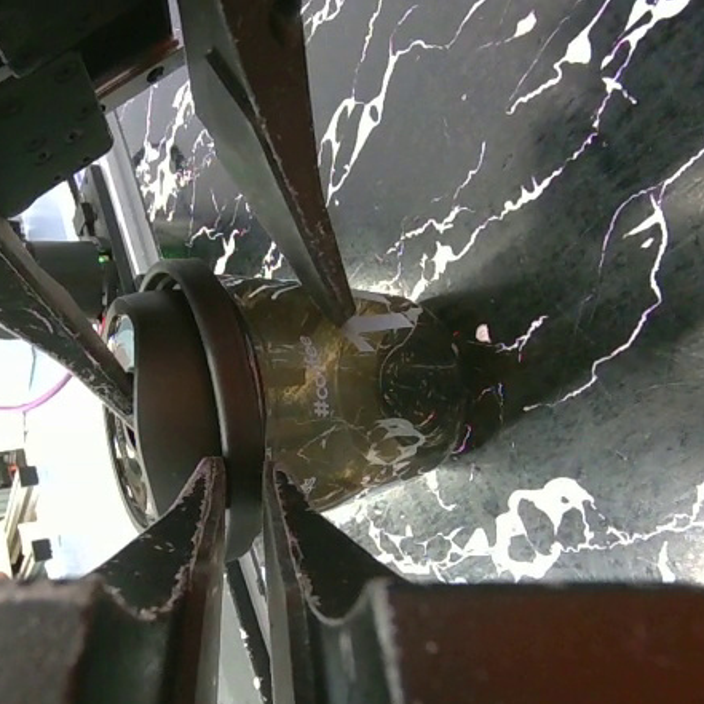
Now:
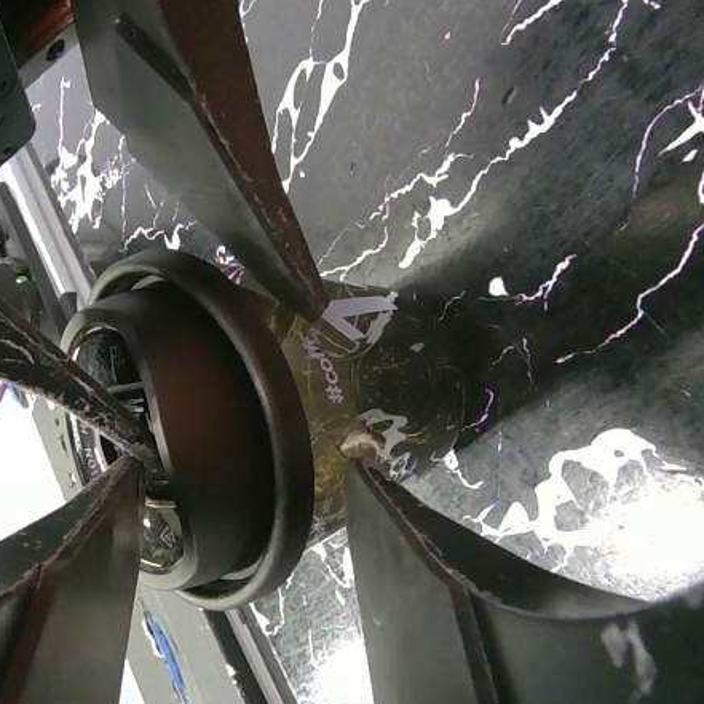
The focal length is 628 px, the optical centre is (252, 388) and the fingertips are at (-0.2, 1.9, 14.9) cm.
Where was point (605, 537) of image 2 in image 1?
[546, 571]
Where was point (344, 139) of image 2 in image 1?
[373, 176]
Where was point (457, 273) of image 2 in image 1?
[451, 315]
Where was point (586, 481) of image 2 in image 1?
[536, 519]
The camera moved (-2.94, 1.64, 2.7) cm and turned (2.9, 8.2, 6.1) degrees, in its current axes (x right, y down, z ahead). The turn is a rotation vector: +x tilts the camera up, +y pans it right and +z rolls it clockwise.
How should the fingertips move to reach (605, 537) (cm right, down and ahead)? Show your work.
In image 1: (546, 571)
Lens distortion: small
With the camera's turn undone = (546, 571) rotated by (-2.9, -8.2, -6.1) degrees = (464, 568)
Disparity in x = 464 - 605 = -141 px
Pixels from centre = 464 - 252 = 212 px
Depth = (focal length · move right - pixels from centre · move ahead) / disparity = (628 · (-2.94) - 212 · 2.7) / (-141) = (-1846.32 - 572.4) / (-141) = -2418.72 / (-141) = 17.2 cm
Right of the camera = (x - centre x) · depth / focal length = (605 - 252) · 17.2 / 628 = 9.7 cm
Down from the camera = (y - centre y) · depth / focal length = (537 - 388) · 17.2 / 628 = 4.1 cm
Offset = (right, down, depth) - fingertips = (9.7, 4.1, 17.2) - (-0.2, 1.9, 14.9) = (9.9, 2.2, 2.3) cm
Between the fingers? no
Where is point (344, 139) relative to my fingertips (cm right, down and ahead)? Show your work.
In image 1: (373, 176)
Lens distortion: small
With the camera's turn undone = (373, 176) rotated by (-2.9, -8.2, -6.1) degrees = (260, 207)
Disparity in x = 260 - 344 = -84 px
Pixels from centre = 260 - 252 = 8 px
Depth = (focal length · move right - pixels from centre · move ahead) / disparity = (628 · (-2.94) - 8 · 2.7) / (-84) = (-1846.32 - 21.6) / (-84) = -1867.92 / (-84) = 22.2 cm
Right of the camera = (x - centre x) · depth / focal length = (344 - 252) · 22.2 / 628 = 3.3 cm
Down from the camera = (y - centre y) · depth / focal length = (139 - 388) · 22.2 / 628 = -8.8 cm
Offset = (right, down, depth) - fingertips = (3.3, -8.8, 22.2) - (-0.2, 1.9, 14.9) = (3.5, -10.7, 7.3) cm
Between the fingers? no
